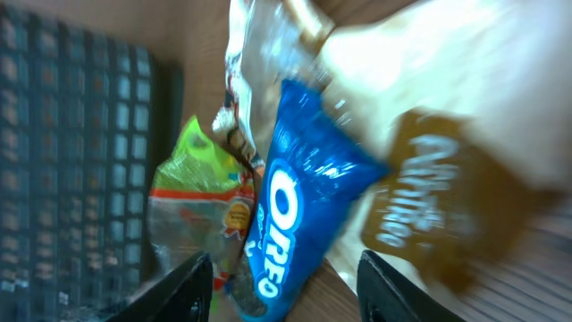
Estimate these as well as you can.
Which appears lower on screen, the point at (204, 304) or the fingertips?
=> the point at (204, 304)
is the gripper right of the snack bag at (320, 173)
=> no
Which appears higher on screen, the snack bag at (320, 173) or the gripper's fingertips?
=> the snack bag at (320, 173)
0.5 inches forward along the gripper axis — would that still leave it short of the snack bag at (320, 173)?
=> yes
